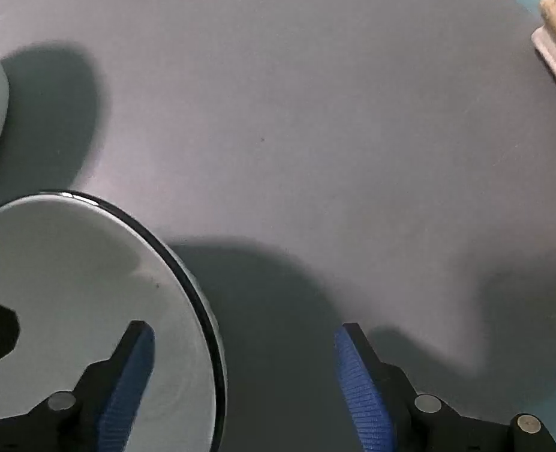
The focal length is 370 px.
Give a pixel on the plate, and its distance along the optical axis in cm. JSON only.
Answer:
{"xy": [65, 330], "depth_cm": 13.9}

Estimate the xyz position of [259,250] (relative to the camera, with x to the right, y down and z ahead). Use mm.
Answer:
(-8, 10, 155)

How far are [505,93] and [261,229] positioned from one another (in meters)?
0.141

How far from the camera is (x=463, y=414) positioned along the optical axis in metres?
0.140

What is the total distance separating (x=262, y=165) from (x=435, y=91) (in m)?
0.091

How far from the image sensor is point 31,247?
121 millimetres

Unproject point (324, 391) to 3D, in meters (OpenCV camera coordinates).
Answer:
(0.021, 0.071, 0.147)

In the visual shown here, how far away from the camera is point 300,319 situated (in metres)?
0.151

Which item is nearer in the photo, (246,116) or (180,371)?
(180,371)

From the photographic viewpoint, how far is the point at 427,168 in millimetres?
153

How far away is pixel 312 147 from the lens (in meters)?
0.158

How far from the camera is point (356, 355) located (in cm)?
9.8

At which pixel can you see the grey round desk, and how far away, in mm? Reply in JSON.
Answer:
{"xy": [316, 90], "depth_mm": 160}

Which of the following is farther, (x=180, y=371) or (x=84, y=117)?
(x=84, y=117)

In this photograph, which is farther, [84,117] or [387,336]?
[84,117]

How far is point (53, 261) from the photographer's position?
0.418 ft

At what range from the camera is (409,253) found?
15.0 cm

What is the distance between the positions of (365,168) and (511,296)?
9.1 centimetres

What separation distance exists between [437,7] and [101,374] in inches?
8.64
